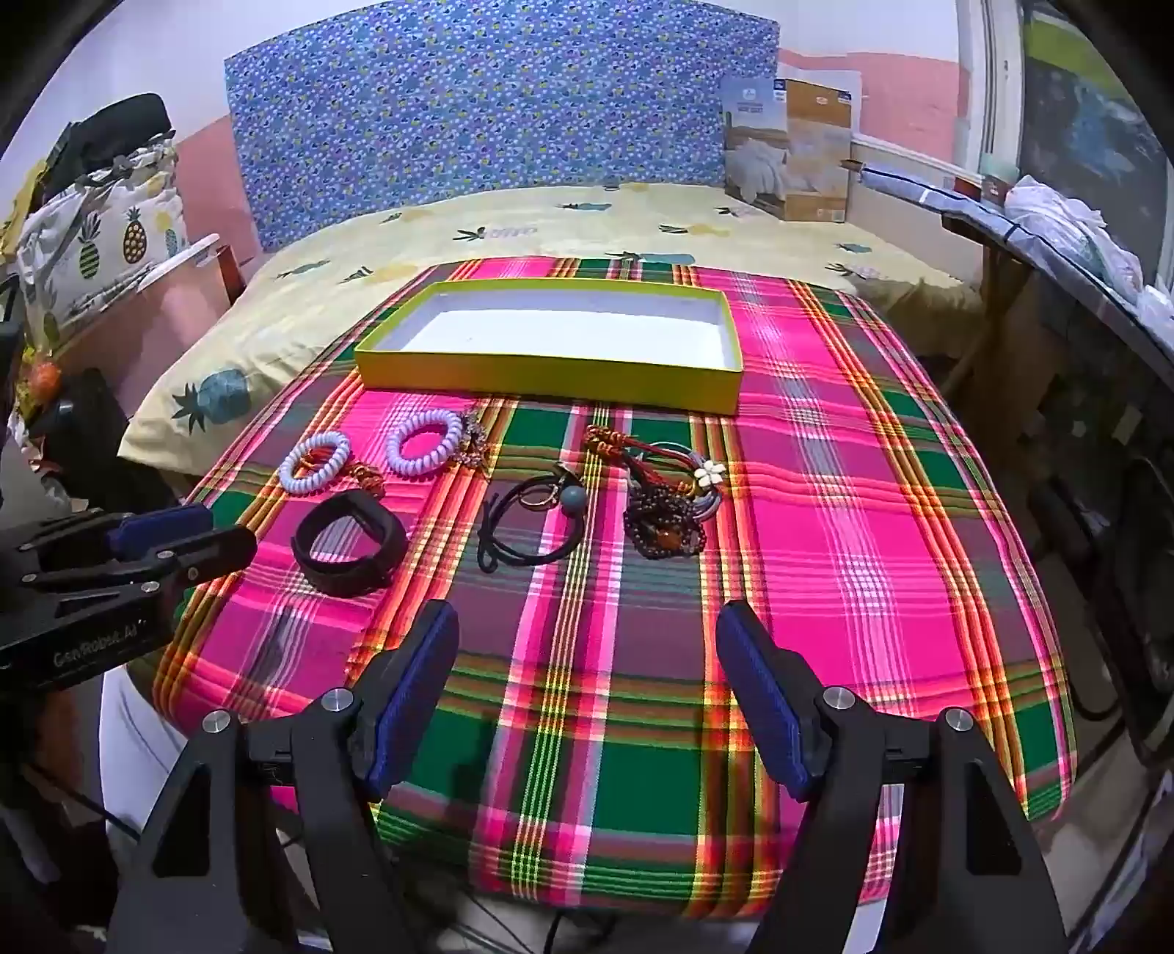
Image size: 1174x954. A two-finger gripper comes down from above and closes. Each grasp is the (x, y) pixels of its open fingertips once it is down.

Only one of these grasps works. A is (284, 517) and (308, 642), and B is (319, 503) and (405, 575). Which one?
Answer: B

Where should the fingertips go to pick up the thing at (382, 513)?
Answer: [[287, 584], [406, 506]]

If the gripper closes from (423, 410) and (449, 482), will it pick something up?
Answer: Yes

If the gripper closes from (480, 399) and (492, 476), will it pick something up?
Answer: No

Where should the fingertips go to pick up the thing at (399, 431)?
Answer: [[434, 405], [445, 491]]

